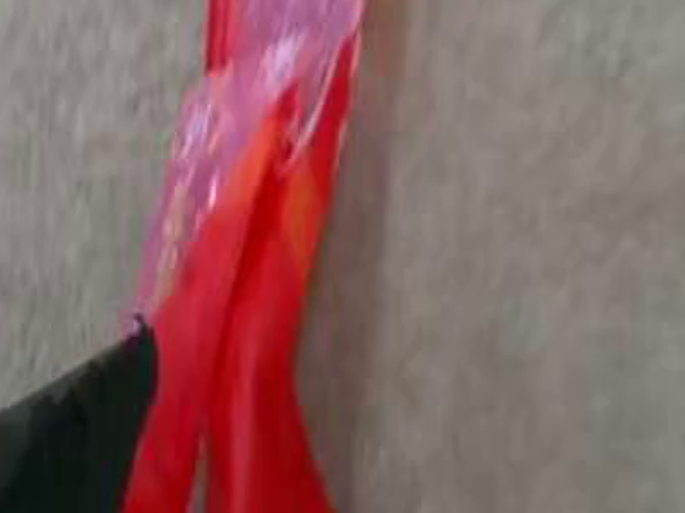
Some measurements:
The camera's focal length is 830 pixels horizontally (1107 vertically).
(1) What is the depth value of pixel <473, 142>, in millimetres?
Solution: 216 mm
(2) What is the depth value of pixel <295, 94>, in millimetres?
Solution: 210 mm
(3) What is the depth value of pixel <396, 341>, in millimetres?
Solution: 208 mm
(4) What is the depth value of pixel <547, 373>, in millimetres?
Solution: 193 mm
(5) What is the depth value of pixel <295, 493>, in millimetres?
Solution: 196 mm
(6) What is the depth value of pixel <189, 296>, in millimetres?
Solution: 197 mm
